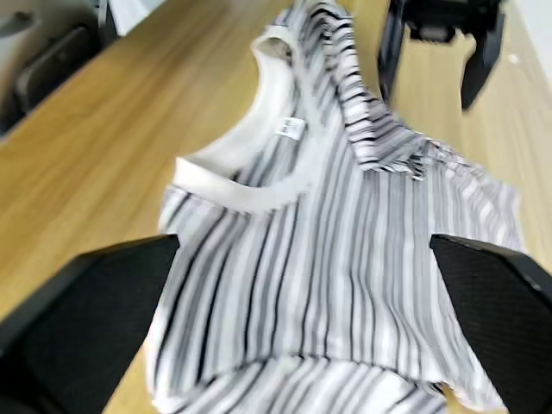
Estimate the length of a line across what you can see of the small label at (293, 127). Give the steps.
Actual size ≈ 2.1 cm
Edge pixels: (280, 123), (303, 131)
Apparent size = √((303 - 280)² + (131 - 123)²) = 24 px
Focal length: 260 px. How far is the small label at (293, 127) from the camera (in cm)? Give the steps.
Depth = focal length × actual size / apparent size = 260 × 2.1 / 24 = 22.8 cm
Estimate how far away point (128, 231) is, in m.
0.146
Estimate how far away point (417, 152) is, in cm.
29.4
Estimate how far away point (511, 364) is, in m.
0.060
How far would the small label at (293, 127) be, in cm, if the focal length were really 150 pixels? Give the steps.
Depth = focal length × actual size / apparent size = 150 × 2.1 / 24 = 13.1 cm
